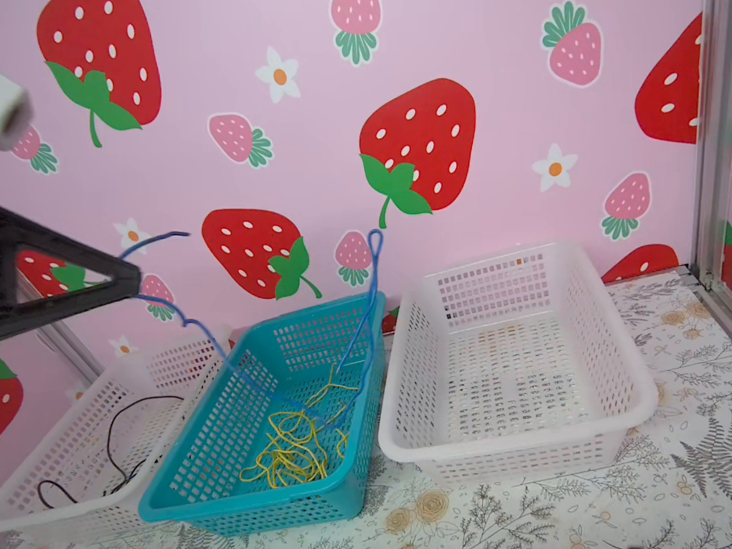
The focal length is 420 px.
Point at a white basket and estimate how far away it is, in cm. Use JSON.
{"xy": [518, 388], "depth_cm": 55.4}
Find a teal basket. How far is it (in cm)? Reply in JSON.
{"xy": [286, 352], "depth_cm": 73.3}
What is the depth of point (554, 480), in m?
0.45
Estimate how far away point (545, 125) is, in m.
0.59
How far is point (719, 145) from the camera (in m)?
0.55
